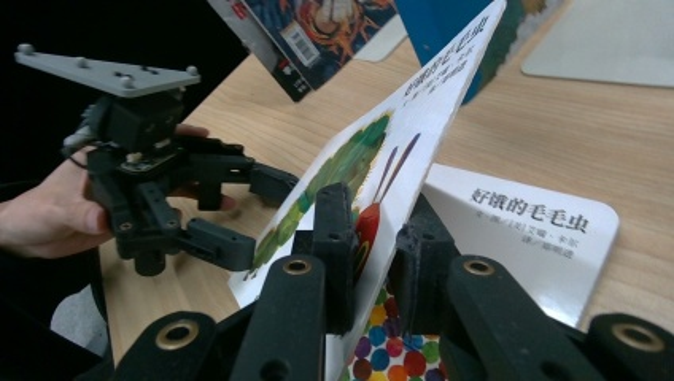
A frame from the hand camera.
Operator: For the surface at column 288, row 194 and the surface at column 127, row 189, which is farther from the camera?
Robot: The surface at column 288, row 194.
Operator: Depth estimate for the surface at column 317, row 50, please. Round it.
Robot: Approx. 35 centimetres.
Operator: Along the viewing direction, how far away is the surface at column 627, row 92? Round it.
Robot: Approx. 18 centimetres.
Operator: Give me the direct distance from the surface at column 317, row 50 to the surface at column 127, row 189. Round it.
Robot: Approx. 22 centimetres.
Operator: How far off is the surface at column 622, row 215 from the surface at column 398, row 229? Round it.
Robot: Approx. 13 centimetres.
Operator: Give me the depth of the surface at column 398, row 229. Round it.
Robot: Approx. 8 centimetres.
